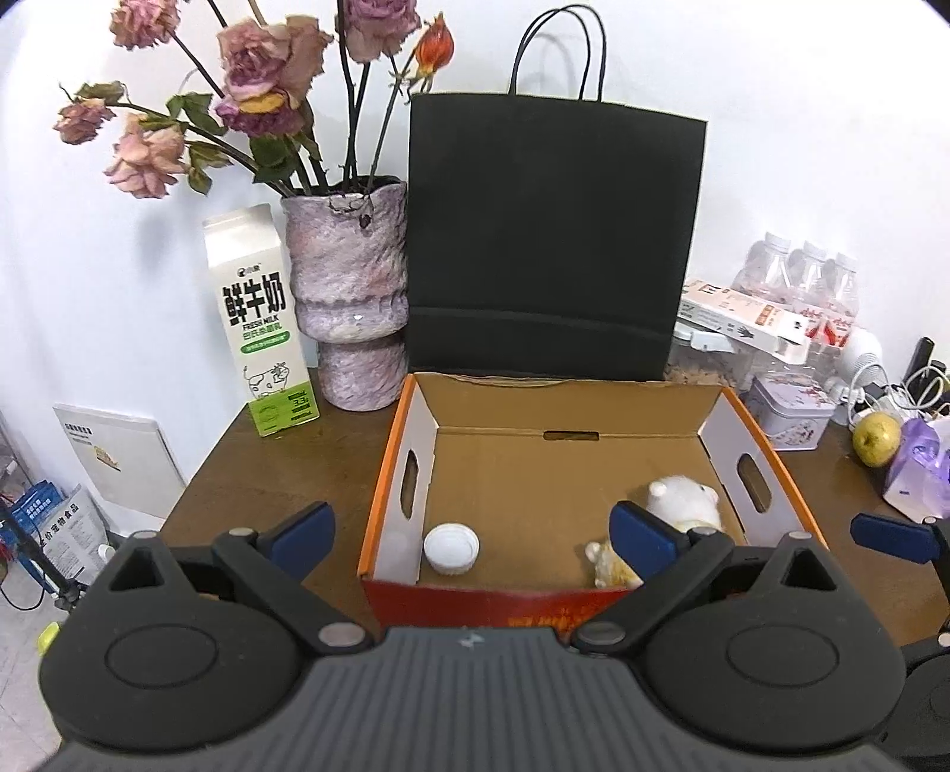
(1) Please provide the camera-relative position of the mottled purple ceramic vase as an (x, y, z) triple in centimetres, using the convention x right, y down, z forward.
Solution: [-11.3, -11.1, 38.0]
